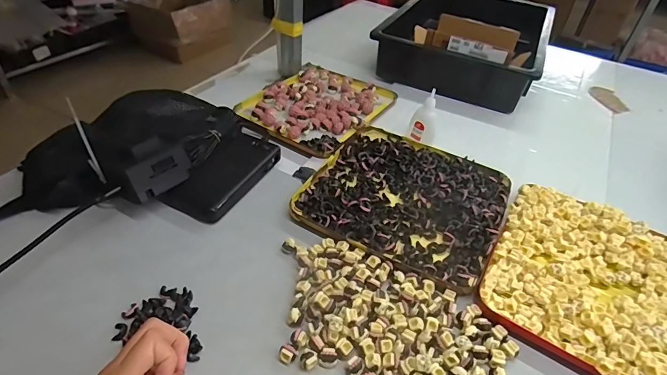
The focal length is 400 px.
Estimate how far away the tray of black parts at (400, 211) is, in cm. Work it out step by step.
Opposite edges: (303, 183), (488, 259)
Actual span: about 26.8 cm
Span in pixels = sqrt((488 - 303)^2 + (259 - 183)^2) = 200 px
Distance = focal length * actual span / span in pixels = 400 * 26.8 / 200 = 53.6 cm
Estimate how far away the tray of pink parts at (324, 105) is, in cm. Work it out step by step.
Opposite edges: (233, 109), (396, 95)
Actual span: about 29.2 cm
Span in pixels = sqrt((396 - 233)^2 + (109 - 95)^2) = 164 px
Distance = focal length * actual span / span in pixels = 400 * 29.2 / 164 = 71.2 cm
